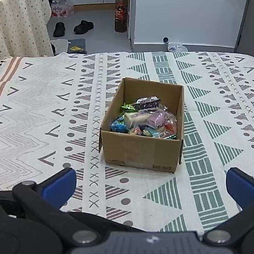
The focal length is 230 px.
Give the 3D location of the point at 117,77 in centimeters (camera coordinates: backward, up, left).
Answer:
(-73.8, 16.0, 3.2)

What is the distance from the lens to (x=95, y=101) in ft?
2.117

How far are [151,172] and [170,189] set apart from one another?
55 millimetres

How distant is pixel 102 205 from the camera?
16.32 inches

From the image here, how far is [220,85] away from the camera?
698 millimetres

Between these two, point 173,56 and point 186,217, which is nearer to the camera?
point 186,217

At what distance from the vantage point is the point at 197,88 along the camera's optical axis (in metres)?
0.688

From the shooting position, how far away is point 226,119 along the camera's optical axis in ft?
1.910

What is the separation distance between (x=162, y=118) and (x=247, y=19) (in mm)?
1608

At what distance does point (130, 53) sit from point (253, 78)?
478 mm

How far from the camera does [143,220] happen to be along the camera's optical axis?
0.390m

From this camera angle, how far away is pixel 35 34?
39.50 inches

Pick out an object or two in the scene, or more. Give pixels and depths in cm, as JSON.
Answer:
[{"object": "brown cardboard box", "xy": [139, 152], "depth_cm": 42.7}, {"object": "patterned cloth", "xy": [247, 124], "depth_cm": 56.5}]

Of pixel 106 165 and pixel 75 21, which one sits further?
pixel 75 21

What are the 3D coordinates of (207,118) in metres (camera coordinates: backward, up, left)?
(-0.588, 0.023, -0.215)

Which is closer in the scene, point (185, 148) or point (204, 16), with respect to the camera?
point (185, 148)

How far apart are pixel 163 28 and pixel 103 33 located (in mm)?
654

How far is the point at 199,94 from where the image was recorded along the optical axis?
0.663 metres
